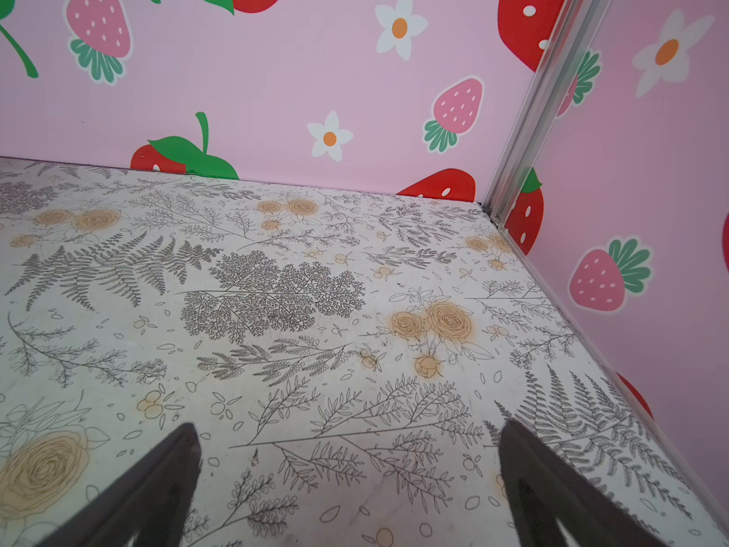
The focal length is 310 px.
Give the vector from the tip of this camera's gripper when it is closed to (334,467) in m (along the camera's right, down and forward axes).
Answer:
(-0.012, 0.056, 0.083)

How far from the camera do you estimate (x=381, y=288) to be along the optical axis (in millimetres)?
297

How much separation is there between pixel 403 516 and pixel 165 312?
0.695ft

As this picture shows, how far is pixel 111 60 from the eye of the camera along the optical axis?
349mm

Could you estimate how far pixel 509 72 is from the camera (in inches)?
16.07

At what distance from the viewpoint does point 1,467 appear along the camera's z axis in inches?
5.91

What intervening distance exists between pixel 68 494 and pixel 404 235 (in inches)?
13.09

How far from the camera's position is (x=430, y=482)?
18.2 centimetres

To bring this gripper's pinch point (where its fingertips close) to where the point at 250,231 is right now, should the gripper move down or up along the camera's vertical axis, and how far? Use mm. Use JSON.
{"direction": "up", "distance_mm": 92}

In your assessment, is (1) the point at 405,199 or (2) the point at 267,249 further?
(1) the point at 405,199

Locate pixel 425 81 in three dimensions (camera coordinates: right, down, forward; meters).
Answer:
(0.079, -0.236, 0.402)

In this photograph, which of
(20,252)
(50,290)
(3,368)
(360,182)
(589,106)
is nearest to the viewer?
(3,368)

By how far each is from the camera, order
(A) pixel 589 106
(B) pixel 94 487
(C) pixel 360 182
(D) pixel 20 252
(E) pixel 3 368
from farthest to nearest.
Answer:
(C) pixel 360 182 → (A) pixel 589 106 → (D) pixel 20 252 → (E) pixel 3 368 → (B) pixel 94 487

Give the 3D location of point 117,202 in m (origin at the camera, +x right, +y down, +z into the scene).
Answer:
(-0.279, -0.075, 0.329)

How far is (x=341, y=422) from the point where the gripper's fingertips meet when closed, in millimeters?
111

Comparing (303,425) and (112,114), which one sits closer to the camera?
(303,425)

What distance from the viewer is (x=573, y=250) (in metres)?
0.375

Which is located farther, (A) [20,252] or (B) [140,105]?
(B) [140,105]

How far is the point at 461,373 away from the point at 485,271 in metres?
0.140

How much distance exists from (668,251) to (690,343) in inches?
2.85

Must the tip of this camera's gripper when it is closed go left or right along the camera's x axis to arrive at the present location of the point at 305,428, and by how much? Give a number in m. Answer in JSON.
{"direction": "left", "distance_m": 0.031}

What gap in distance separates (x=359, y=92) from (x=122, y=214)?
31.4cm

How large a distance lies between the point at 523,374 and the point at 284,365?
0.185 m

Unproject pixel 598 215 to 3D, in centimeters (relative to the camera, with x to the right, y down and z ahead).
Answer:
(25.3, -6.0, 34.7)

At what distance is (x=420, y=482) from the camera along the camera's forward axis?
181 mm

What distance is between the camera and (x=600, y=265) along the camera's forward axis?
34.1 cm

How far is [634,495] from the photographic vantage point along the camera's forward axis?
198 mm
